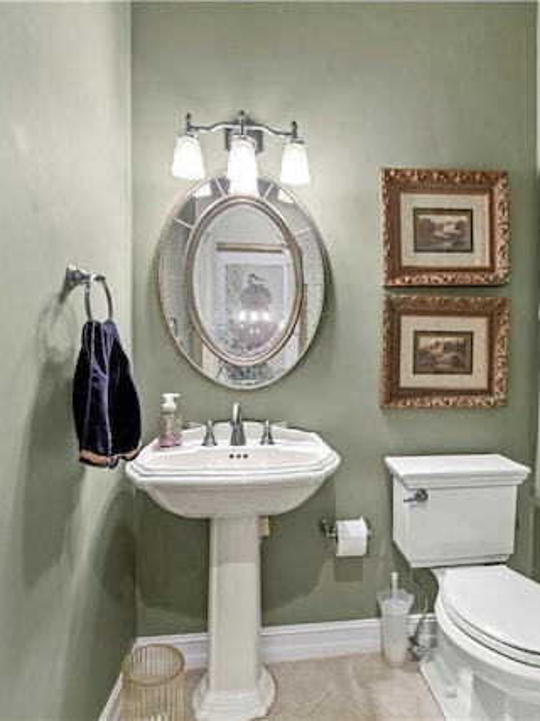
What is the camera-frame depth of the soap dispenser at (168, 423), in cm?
164.0
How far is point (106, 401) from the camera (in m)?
1.112
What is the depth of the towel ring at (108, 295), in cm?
116.8
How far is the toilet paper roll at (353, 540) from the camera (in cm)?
172.6
